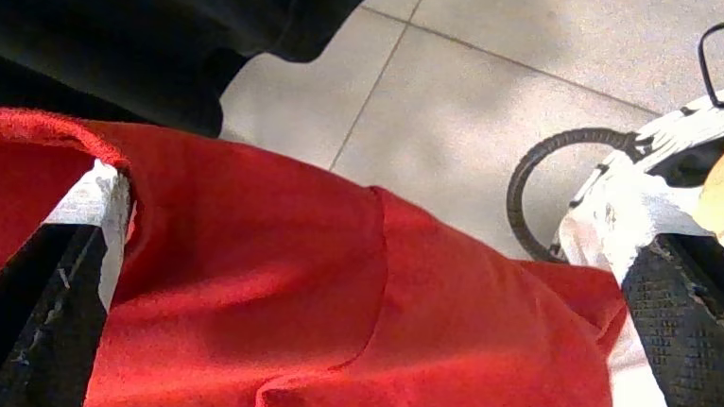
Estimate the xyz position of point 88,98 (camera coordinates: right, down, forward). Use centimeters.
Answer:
(-20.7, -7.9, 44.5)

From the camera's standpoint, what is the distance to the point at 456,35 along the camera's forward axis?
104.6 centimetres

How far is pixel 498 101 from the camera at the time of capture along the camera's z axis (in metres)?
0.976

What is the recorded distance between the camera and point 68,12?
387 millimetres

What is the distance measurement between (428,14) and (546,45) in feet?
0.806

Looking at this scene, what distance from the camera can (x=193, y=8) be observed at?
1.321 feet

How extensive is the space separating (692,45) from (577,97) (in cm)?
15.3

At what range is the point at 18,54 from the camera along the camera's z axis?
0.374 meters

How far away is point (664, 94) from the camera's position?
819 millimetres

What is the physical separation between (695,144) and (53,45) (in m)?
0.497

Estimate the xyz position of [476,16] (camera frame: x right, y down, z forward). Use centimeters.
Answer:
(18.7, -31.0, 102.4)

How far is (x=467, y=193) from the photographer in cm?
98.4

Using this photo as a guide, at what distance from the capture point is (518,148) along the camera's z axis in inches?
36.94

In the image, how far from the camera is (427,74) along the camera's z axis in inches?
42.18

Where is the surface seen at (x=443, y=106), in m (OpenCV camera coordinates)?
(0.135, -0.164, 1.040)
